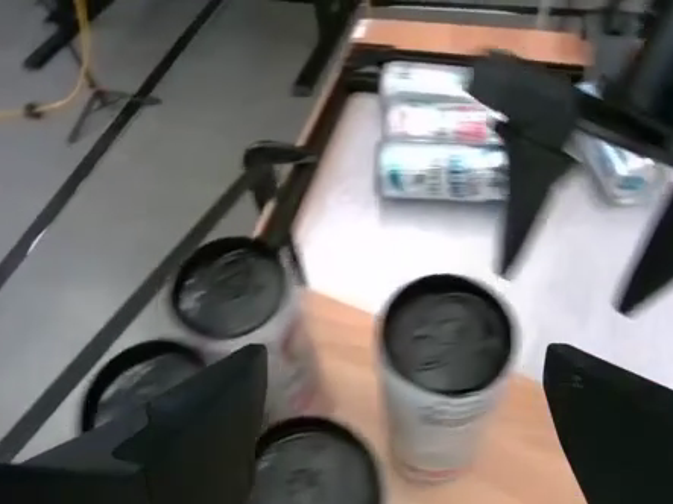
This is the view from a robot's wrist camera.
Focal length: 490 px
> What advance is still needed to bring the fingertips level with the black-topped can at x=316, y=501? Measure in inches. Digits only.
1.2
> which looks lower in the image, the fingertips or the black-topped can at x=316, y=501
the black-topped can at x=316, y=501
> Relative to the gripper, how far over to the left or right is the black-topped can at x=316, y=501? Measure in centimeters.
2.3 left
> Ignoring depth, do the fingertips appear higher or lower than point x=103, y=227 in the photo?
lower
